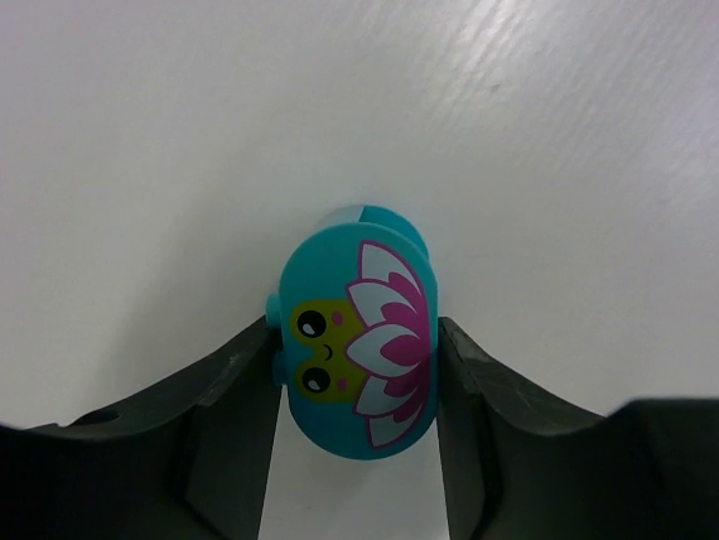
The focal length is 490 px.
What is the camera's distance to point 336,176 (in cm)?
14.6

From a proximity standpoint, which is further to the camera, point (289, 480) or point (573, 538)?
point (289, 480)

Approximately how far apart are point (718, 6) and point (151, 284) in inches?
7.14

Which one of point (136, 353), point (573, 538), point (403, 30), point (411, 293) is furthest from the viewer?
point (136, 353)

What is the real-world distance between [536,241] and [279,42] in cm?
9.4

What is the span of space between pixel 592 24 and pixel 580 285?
0.074 m

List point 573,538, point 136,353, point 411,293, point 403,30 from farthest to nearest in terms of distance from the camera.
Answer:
point 136,353 > point 403,30 > point 411,293 > point 573,538

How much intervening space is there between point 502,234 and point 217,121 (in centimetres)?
9.0

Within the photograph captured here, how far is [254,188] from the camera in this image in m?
0.147

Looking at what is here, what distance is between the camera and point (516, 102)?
0.138 meters

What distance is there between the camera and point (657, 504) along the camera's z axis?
0.035 m

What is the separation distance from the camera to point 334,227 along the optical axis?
4.51 inches

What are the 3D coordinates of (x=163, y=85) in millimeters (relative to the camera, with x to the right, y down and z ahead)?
(-56, -53, 142)

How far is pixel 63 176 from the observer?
0.149m

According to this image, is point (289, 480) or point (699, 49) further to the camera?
point (289, 480)

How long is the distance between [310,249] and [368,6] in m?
0.071

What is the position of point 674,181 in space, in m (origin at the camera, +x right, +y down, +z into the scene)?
(0.093, -0.026, 0.141)

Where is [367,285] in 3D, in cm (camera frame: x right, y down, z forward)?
(0.2, 0.4, 11.5)

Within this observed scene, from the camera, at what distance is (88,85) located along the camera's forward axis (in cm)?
14.3

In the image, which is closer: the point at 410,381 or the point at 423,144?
the point at 410,381

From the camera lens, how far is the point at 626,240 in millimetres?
145

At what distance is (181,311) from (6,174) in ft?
0.214

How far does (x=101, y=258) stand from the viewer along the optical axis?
154 mm
